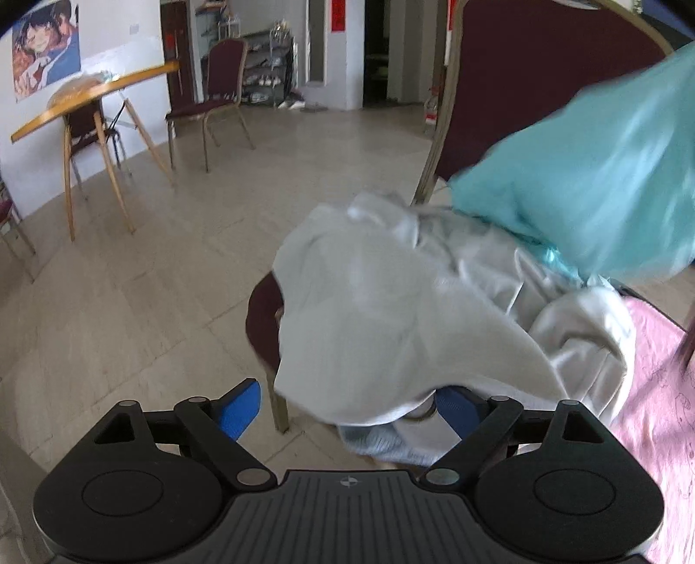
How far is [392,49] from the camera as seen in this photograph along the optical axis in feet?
9.791

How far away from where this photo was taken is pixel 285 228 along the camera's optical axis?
128.9 cm

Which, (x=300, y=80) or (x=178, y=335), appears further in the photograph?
(x=300, y=80)

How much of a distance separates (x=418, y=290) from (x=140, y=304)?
3.656 feet

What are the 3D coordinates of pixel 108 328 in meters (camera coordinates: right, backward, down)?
(-0.843, -0.889, 0.083)

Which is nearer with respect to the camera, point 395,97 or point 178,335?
point 178,335

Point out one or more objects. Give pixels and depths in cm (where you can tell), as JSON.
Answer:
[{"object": "maroon chair", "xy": [543, 87], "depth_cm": 34.4}, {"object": "tiled floor", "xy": [151, 283], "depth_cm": 104.8}, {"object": "pale grey garment", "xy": [390, 320], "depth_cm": 19.1}, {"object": "wooden desk", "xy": [87, 93]}, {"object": "turquoise garment", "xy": [600, 174]}, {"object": "pink bed cover", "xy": [660, 390]}]

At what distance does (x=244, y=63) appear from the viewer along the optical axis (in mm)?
1627

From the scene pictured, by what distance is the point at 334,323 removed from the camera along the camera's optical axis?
0.218 metres

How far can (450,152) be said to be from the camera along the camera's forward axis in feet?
1.629

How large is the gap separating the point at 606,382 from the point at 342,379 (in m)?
0.177

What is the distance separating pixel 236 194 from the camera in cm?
154.9

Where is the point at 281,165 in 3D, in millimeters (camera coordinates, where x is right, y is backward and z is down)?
(-429, -1840, -864)

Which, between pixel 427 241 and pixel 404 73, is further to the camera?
pixel 404 73

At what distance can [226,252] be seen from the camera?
3.862ft

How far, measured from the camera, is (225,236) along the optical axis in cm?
125.4

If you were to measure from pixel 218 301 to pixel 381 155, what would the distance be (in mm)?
1547

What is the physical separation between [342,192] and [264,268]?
670 millimetres
